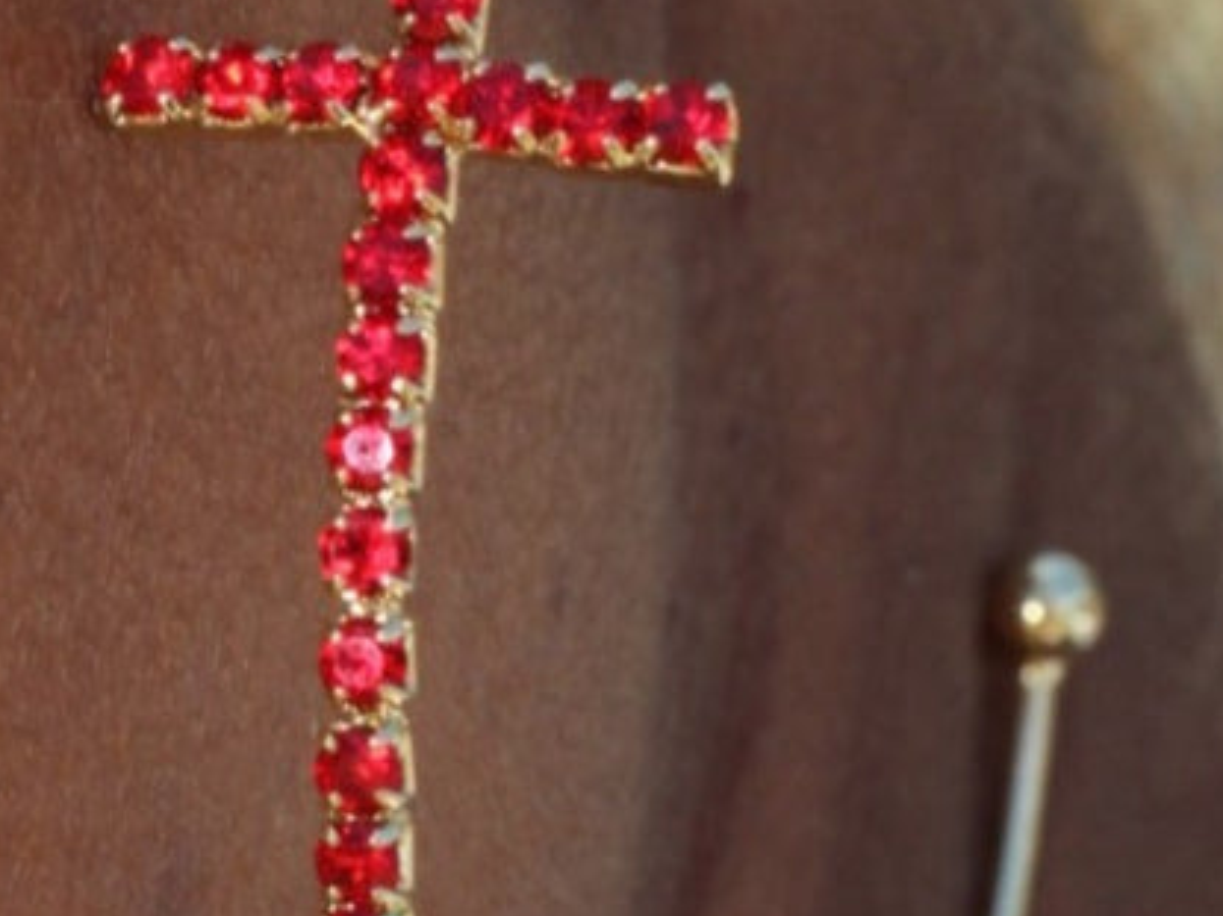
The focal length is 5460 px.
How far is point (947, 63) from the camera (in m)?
0.194
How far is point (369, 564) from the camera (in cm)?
15.3
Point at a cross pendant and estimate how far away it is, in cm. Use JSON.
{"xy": [378, 687], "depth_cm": 15.3}
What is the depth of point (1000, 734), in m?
0.196
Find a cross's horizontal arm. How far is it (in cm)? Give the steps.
Location: (428, 101)
Endpoints: (104, 72), (735, 131)
Span in pixels = sqrt((735 - 104)**2 + (131 - 72)**2) = 634 px
True span ~ 1.8 cm
Distance from the camera = focal length * true span / span in pixels = 5460 * 1.8 / 634 = 15.5 cm
